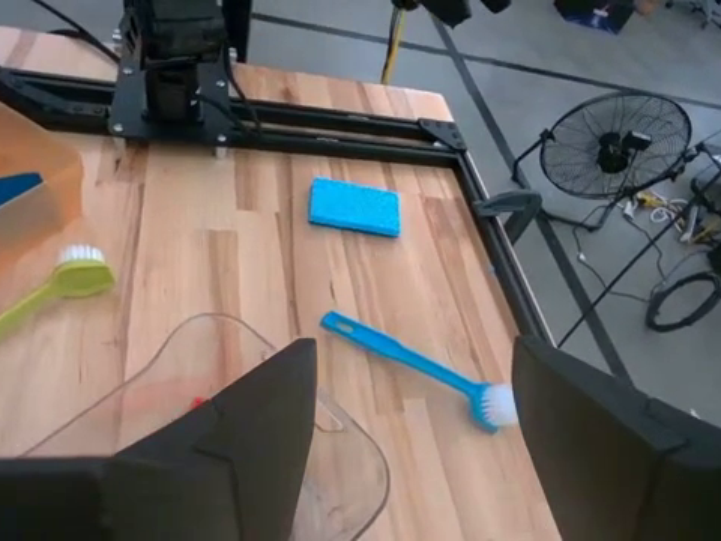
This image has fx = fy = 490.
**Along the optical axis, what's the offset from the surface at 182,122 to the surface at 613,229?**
1.610 metres

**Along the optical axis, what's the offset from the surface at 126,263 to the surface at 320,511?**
-0.087 metres

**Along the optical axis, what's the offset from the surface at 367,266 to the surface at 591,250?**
1.496 metres

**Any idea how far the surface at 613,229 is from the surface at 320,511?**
2.173 metres

